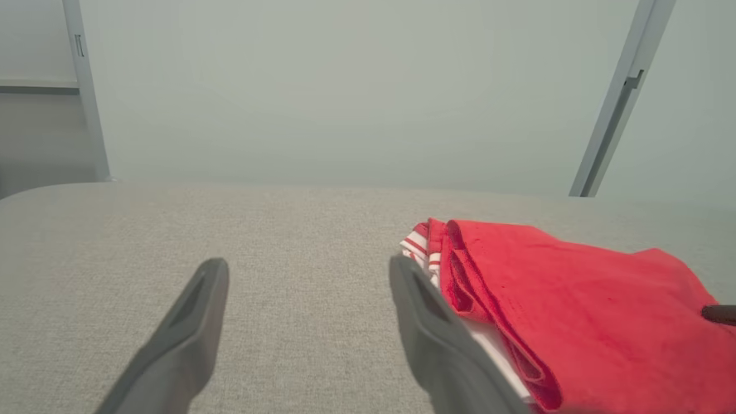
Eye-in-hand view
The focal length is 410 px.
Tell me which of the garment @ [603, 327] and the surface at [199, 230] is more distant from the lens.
the surface at [199, 230]
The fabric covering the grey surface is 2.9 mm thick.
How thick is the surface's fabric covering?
The fabric covering is 2.9 mm thick.
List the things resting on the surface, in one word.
Cloth
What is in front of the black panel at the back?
The panel is pale, not black.
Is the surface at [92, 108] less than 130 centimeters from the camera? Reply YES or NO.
YES
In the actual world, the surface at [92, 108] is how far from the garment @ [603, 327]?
83.2 centimeters
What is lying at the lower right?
A folded red cloth item
